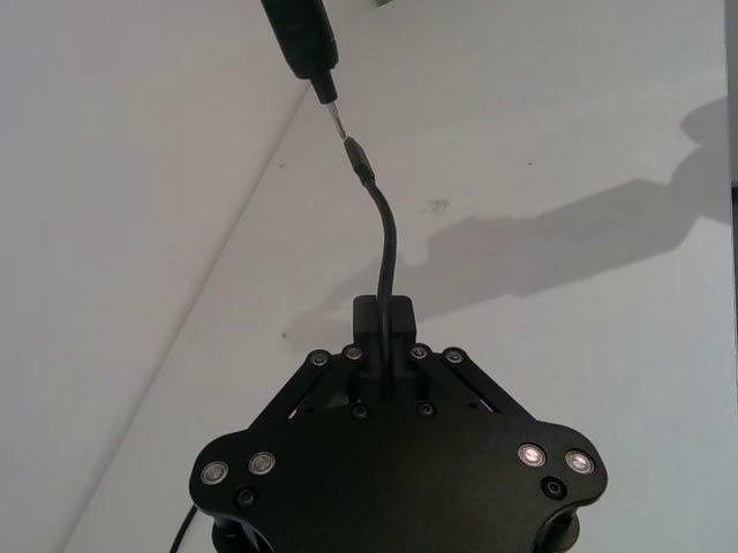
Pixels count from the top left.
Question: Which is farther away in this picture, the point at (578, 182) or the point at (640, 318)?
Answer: For the point at (578, 182) versus the point at (640, 318), the deeper object is the point at (578, 182).

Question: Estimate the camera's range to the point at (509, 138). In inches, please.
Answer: Relative to the camera, the point at (509, 138) sits at a depth of 15.8 inches.

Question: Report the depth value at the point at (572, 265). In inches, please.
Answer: The range from the camera to the point at (572, 265) is 12.1 inches.

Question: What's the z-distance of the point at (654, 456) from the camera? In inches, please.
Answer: Measured from the camera, the point at (654, 456) is 9.1 inches away.

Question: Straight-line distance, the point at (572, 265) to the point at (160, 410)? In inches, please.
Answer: The distance separating the point at (572, 265) and the point at (160, 410) is roughly 15.1 inches.

